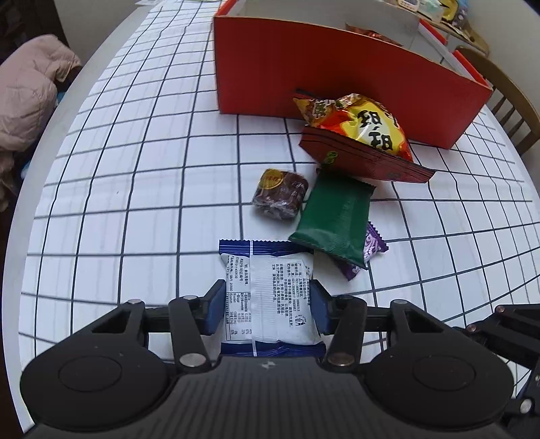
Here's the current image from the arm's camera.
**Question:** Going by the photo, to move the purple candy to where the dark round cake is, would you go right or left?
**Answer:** left

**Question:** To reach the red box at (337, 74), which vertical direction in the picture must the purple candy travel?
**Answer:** up

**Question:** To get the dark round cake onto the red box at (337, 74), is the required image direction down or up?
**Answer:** up

